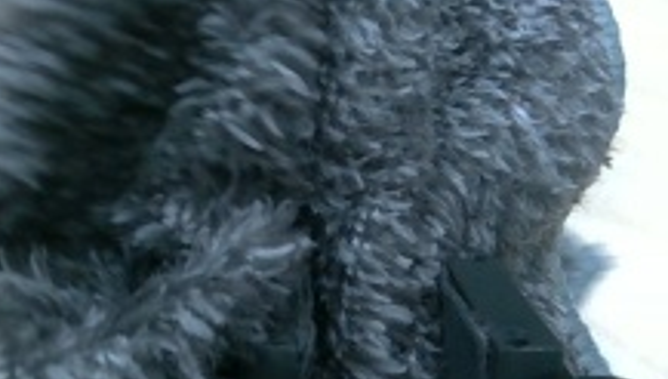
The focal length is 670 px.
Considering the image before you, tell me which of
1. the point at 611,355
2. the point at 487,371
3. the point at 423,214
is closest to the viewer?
the point at 487,371

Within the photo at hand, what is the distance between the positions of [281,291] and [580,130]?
0.173 ft

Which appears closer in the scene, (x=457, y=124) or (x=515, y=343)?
(x=515, y=343)

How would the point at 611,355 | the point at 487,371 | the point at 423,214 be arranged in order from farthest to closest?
the point at 611,355, the point at 423,214, the point at 487,371

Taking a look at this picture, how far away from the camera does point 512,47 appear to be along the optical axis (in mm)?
105

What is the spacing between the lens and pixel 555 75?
105 mm

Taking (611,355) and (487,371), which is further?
(611,355)

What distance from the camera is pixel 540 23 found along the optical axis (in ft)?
0.352

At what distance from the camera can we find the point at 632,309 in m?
0.155

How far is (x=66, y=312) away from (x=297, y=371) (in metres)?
0.030

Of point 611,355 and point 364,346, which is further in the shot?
point 611,355

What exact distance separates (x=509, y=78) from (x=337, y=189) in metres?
0.033

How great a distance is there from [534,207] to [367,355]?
1.38 inches

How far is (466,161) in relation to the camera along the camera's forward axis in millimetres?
97

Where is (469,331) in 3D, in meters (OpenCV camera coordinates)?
(0.016, 0.017, 0.079)

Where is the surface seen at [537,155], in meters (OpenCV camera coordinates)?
(0.030, -0.005, 0.099)

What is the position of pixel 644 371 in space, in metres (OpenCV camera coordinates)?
(0.069, 0.041, 0.149)

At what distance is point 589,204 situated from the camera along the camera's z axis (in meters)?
0.167

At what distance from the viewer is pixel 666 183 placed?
6.79 inches

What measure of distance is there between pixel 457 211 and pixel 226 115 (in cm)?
3.5

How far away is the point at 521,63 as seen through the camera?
0.342 ft

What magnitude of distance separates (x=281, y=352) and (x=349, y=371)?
16mm

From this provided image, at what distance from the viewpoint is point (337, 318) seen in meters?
0.089
